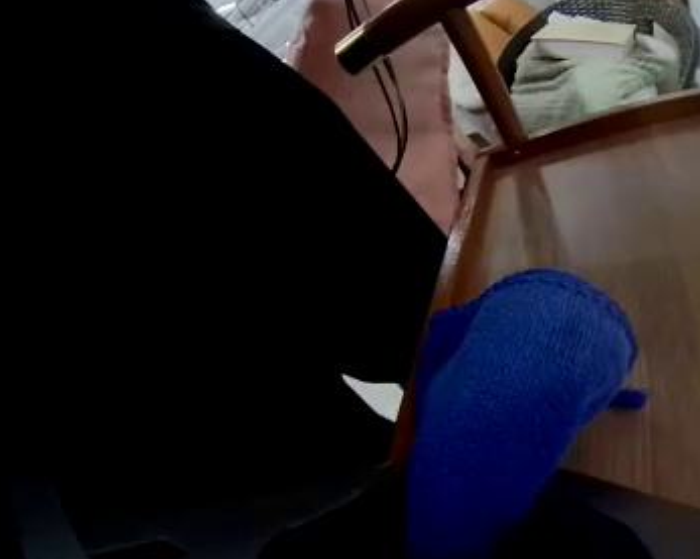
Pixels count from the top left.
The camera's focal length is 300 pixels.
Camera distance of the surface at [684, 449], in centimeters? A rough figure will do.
5 centimeters
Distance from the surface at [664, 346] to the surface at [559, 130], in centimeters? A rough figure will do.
16 centimeters
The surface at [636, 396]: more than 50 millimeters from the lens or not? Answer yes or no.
Yes
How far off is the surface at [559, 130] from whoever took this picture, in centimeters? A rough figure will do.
17 centimeters
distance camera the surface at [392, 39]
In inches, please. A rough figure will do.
7 inches
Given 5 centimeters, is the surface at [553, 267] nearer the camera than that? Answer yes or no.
No
